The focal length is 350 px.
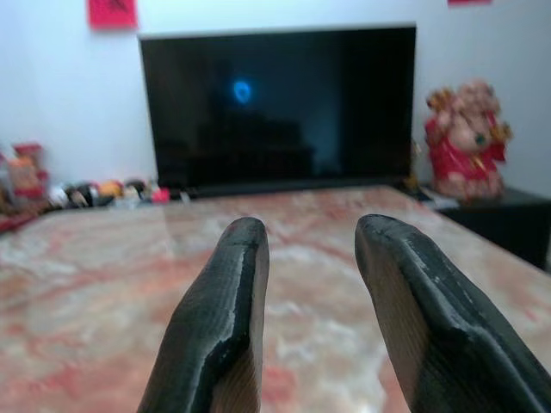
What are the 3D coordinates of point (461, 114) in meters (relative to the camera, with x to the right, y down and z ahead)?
(0.704, -0.338, 1.297)

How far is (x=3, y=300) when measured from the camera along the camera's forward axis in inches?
16.61

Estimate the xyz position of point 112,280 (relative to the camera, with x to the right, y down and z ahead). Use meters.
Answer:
(-0.213, 0.100, 0.454)

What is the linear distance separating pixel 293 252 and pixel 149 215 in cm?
45.8

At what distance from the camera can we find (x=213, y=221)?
70.6 centimetres

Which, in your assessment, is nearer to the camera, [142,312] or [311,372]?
[311,372]

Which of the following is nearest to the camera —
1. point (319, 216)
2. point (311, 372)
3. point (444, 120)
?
point (311, 372)

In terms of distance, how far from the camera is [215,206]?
0.840 metres

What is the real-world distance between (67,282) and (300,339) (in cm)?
33.0

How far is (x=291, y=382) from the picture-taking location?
0.861ft

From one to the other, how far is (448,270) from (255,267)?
3.8 cm

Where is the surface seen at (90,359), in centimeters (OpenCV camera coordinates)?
(-16.1, 13.6, 30.3)

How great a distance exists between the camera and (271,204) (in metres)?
0.807

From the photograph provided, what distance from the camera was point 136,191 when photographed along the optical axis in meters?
1.478

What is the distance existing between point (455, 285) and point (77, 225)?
2.832 feet

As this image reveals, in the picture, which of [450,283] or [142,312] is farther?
[142,312]

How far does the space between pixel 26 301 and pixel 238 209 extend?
1.472 feet

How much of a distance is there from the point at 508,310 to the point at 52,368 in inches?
16.60

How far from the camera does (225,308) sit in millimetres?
60

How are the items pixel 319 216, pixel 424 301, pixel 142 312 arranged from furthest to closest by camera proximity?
pixel 319 216 → pixel 142 312 → pixel 424 301

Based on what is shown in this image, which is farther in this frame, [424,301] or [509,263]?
[509,263]

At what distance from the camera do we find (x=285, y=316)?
0.348 metres

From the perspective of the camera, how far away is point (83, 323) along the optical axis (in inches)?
14.14
